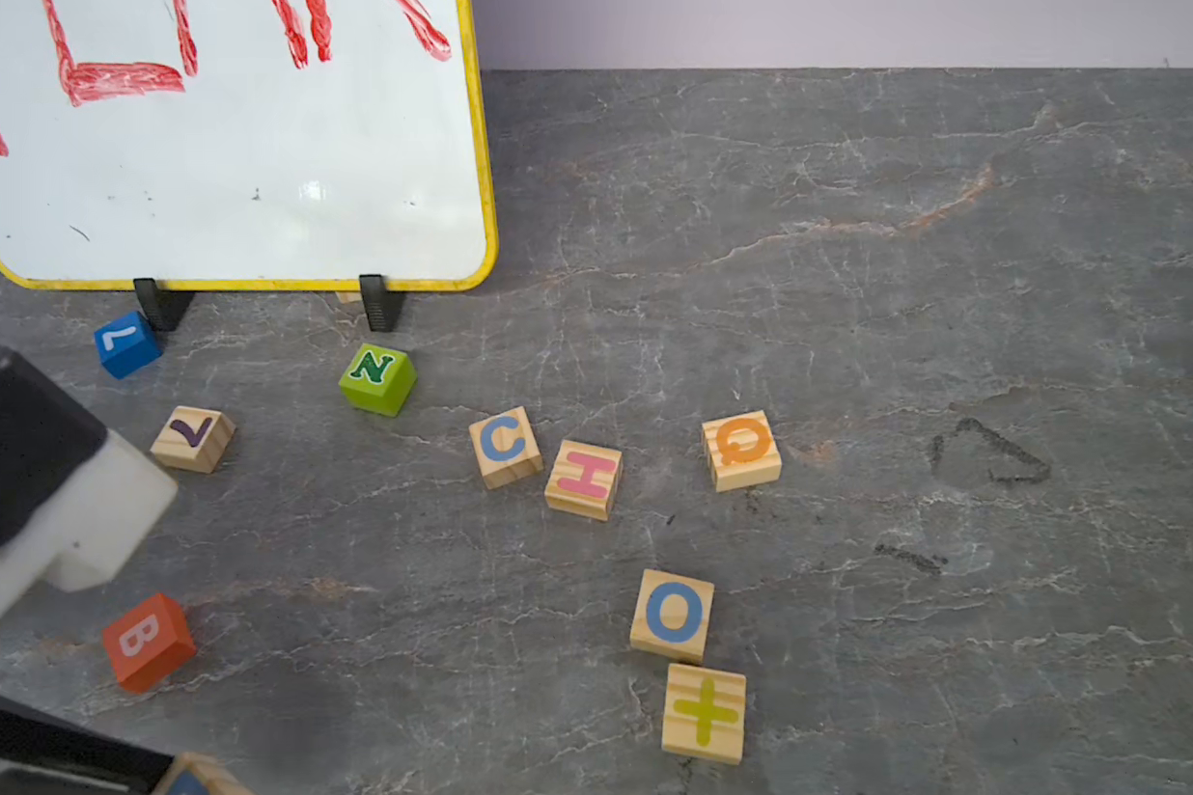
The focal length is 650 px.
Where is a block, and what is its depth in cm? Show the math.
Position in the image: (740, 442)
Edge pixels: (735, 416), (750, 485)
Size in pixels = √((750 − 735)² + (485 − 416)²) = 71 px
Actual size ≈ 3.2 cm
Depth = focal length × actual size ÷ size in pixels = 650 × 3.2 ÷ 71 = 29.3 cm
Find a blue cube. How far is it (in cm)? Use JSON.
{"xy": [123, 342], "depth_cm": 39.0}
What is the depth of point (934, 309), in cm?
34.6
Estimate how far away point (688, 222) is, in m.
0.402
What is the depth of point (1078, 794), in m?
0.232
